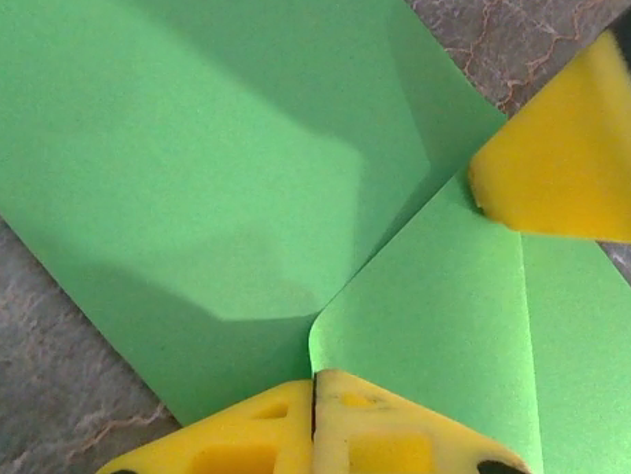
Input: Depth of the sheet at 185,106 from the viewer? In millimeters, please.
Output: 99
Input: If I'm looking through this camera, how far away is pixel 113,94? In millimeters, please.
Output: 94
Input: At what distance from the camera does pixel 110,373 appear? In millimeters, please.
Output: 87
